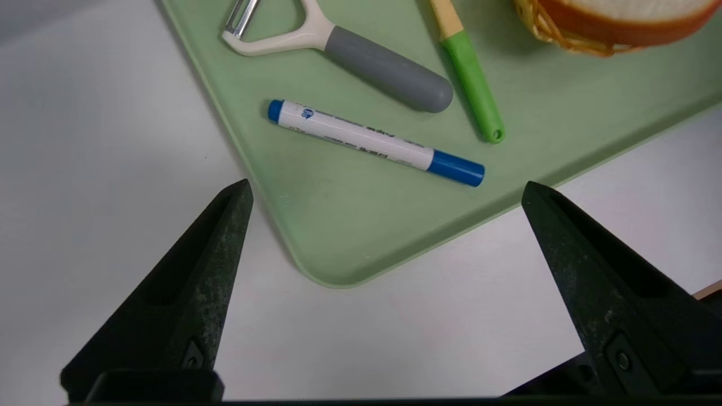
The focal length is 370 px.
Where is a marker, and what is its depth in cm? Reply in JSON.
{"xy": [361, 138], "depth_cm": 23.1}
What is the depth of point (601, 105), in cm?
26.4
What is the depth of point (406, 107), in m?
0.246
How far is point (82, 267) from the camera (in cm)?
23.3
